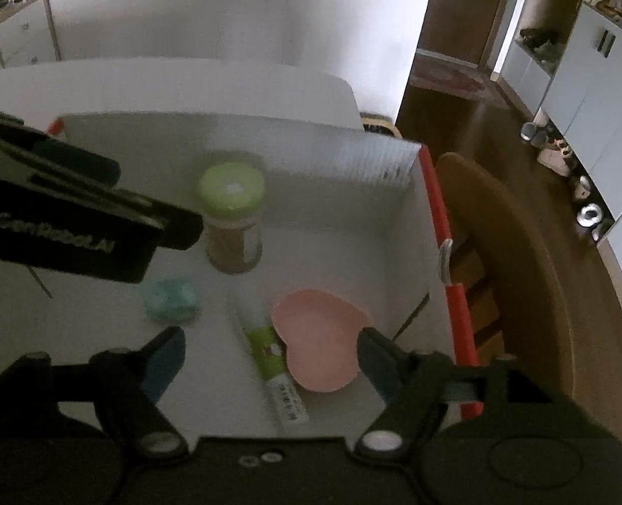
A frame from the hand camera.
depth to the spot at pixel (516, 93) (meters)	2.323
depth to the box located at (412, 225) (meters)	0.254
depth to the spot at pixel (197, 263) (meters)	0.291
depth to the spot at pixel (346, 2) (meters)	0.997
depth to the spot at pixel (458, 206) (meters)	0.413
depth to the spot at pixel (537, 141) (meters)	2.039
